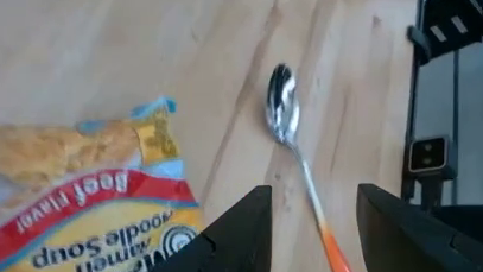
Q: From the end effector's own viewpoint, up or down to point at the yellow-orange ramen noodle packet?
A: Down
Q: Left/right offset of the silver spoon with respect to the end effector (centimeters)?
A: Left 0.6 cm
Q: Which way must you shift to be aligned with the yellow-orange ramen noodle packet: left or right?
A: Left
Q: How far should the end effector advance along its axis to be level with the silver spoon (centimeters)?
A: 21.7 cm
